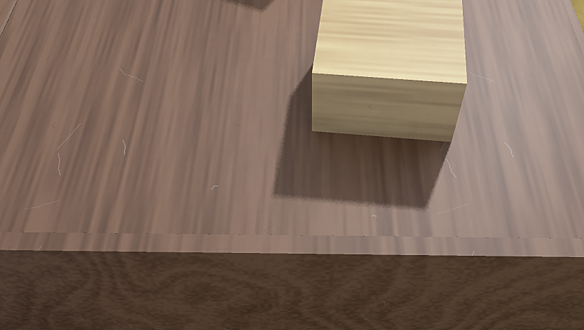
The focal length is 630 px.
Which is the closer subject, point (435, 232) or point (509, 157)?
point (435, 232)

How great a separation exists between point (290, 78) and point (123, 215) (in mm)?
99

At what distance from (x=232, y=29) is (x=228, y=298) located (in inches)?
5.23

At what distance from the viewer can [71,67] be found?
30.0 cm

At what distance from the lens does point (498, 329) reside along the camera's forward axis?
0.924 ft

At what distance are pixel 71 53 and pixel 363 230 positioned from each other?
16.9 centimetres

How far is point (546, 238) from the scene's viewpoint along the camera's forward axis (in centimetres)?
23.5

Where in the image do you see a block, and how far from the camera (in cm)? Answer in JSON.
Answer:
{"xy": [389, 68], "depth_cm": 24.5}

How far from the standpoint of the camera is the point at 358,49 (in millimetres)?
252

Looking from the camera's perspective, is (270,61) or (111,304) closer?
(111,304)

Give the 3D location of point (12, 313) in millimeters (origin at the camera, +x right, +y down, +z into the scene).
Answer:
(-125, 66, 282)

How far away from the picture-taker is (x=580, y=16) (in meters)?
2.241

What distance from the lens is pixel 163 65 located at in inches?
11.76

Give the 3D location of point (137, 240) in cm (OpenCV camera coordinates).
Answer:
(-5.8, 2.9, 23.9)

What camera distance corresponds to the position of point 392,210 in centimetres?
24.5

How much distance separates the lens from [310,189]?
0.827ft

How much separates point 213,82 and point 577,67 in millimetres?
168

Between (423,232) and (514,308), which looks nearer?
(423,232)
